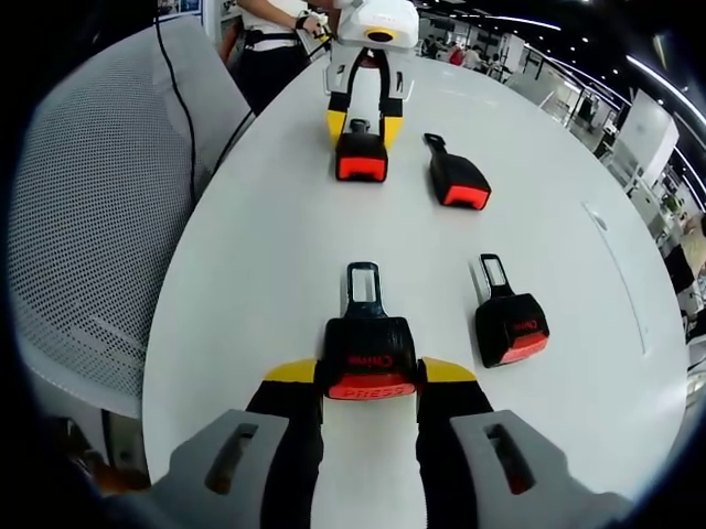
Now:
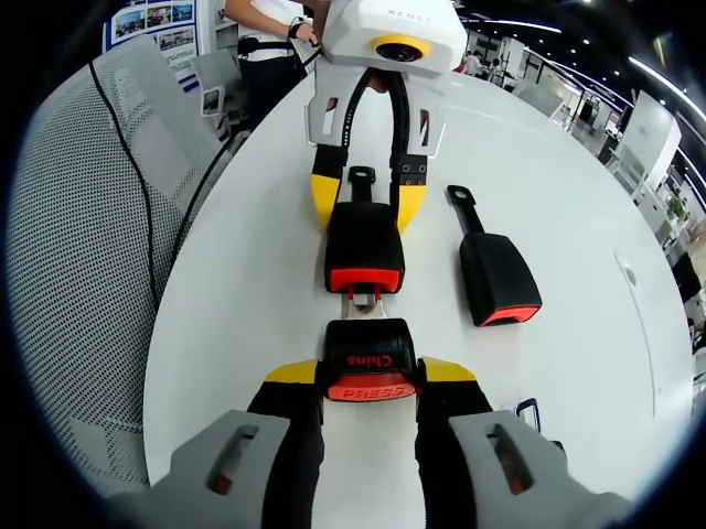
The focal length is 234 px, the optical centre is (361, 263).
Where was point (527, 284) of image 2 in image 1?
[479, 180]
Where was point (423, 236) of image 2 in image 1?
[403, 158]
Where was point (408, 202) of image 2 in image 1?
[391, 128]
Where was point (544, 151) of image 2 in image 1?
[522, 126]
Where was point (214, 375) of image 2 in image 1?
[244, 231]
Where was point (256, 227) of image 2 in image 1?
[281, 152]
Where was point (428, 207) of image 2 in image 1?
[408, 145]
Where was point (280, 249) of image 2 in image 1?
[300, 162]
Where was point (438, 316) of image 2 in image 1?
[413, 198]
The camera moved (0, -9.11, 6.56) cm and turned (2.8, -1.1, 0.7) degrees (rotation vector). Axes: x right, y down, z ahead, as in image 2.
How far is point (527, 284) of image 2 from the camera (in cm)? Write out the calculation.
Match in image 1: (479, 180)
Lens distortion: too large to triangulate
Depth ~ 13.9 cm
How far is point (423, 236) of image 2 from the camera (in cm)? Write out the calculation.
Match in image 1: (403, 158)
Lens distortion: too large to triangulate
Depth ~ 20.0 cm
